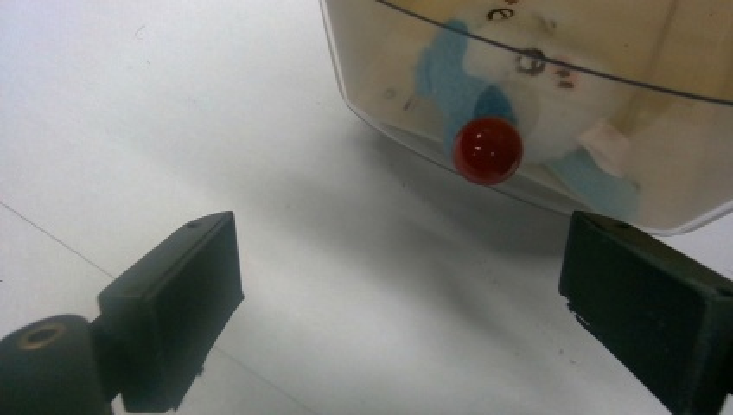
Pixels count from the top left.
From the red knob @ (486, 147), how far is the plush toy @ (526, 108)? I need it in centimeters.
about 3 cm
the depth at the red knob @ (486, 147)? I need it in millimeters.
about 92 mm
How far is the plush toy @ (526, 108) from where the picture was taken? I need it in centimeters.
about 11 cm
